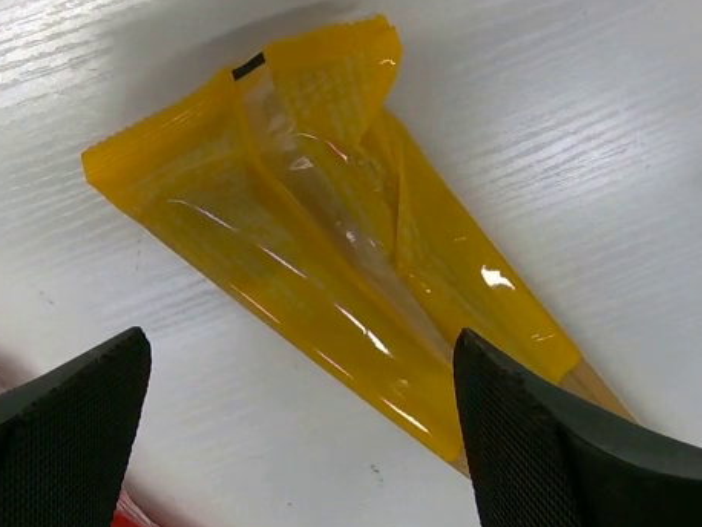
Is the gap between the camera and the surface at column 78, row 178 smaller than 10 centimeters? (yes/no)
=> no
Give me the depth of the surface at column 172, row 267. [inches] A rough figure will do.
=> The depth is 8 inches.
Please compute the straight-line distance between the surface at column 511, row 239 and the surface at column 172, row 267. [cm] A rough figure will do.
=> roughly 12 centimeters
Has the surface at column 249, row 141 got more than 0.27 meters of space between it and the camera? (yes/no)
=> no
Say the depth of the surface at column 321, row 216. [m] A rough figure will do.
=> It's roughly 0.18 meters from the lens.
